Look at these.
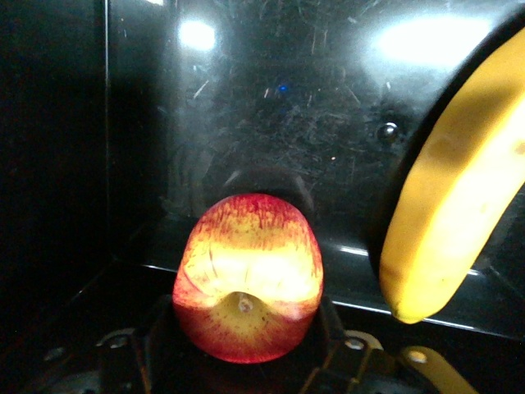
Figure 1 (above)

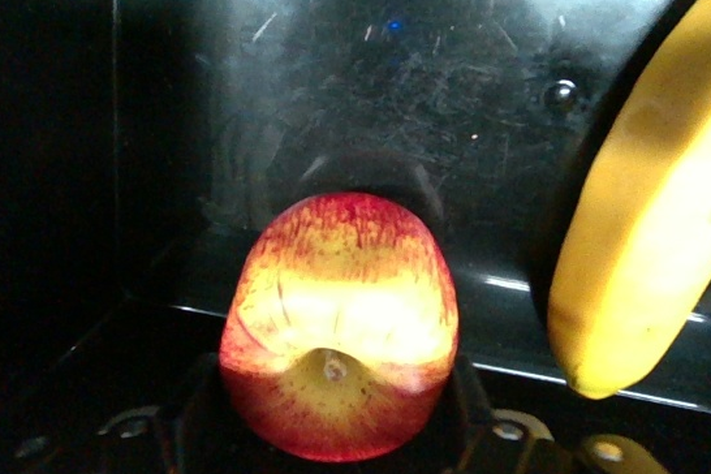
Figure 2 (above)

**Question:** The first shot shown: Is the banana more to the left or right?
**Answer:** right

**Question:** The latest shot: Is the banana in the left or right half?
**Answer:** right

